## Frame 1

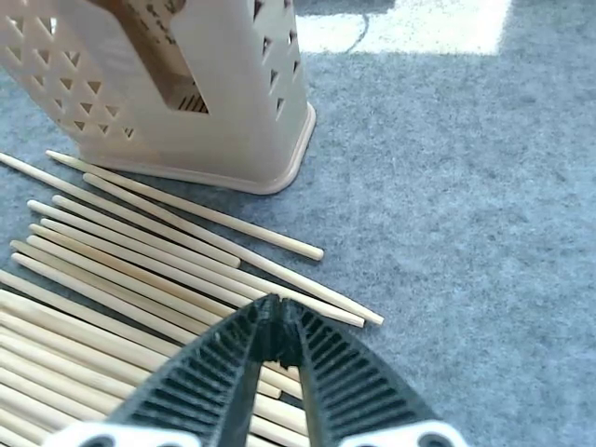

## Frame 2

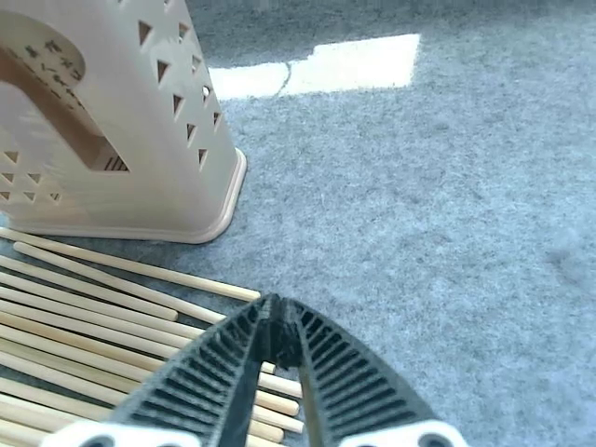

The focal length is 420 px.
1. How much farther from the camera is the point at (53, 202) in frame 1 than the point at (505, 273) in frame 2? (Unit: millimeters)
44 millimeters
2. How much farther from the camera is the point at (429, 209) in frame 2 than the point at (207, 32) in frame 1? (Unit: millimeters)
76 millimeters
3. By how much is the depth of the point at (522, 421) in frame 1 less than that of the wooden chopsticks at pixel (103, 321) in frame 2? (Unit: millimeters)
46 millimeters
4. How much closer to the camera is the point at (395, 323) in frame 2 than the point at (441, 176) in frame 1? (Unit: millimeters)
31 millimeters
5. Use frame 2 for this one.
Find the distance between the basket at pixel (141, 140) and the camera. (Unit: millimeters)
175 millimeters
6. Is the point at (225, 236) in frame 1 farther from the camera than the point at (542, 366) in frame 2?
yep
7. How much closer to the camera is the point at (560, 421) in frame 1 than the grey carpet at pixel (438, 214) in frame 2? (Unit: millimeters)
64 millimeters
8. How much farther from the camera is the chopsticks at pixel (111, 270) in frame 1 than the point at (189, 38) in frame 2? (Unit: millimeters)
33 millimeters
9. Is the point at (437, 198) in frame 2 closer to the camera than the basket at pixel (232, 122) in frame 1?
nope
